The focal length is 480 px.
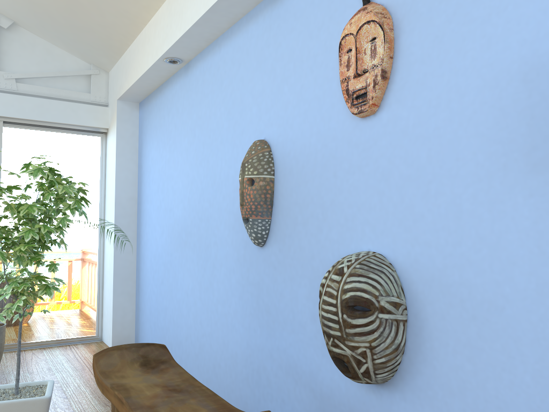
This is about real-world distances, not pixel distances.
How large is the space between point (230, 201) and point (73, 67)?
2735 millimetres

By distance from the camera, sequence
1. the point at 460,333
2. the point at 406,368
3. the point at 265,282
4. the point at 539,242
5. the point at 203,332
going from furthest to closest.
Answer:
the point at 203,332 > the point at 265,282 > the point at 406,368 > the point at 460,333 > the point at 539,242

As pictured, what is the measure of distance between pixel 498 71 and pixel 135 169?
3.56m

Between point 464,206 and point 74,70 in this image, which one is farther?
point 74,70

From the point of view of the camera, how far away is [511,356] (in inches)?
49.0

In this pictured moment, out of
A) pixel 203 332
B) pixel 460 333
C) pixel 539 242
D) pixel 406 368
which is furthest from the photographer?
pixel 203 332

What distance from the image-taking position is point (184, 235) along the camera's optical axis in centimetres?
329

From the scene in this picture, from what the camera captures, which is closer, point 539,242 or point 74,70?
point 539,242

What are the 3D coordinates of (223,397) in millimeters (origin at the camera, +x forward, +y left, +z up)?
(2686, 286, -1083)

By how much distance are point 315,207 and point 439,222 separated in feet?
2.11

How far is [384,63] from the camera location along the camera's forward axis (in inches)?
64.4

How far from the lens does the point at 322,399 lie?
6.30ft

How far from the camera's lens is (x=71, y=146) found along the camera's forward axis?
175 inches

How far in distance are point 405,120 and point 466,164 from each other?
29 cm

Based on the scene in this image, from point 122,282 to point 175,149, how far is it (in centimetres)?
144

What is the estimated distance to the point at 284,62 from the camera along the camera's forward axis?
225cm

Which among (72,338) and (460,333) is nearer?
(460,333)

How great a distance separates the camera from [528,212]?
1219 mm

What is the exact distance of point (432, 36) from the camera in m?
1.50

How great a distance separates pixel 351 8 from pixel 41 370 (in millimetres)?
3266

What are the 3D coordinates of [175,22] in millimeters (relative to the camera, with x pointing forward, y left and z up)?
(2995, 626, 1153)

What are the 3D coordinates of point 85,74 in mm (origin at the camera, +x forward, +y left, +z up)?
(4461, 1773, 1235)

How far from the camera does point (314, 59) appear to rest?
80.4 inches
